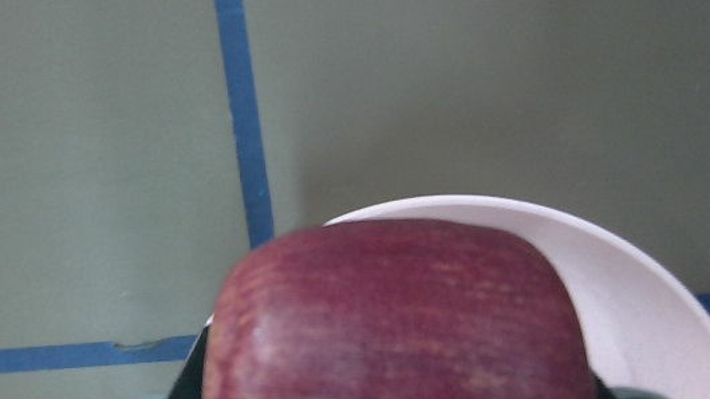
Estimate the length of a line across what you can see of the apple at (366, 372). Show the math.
Physical size: about 7.0 cm
Edges: (204, 372), (591, 372)
Size in the image = 591 - 204 = 387 px
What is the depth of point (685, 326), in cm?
20.0
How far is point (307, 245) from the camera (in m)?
0.12
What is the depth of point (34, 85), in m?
0.23
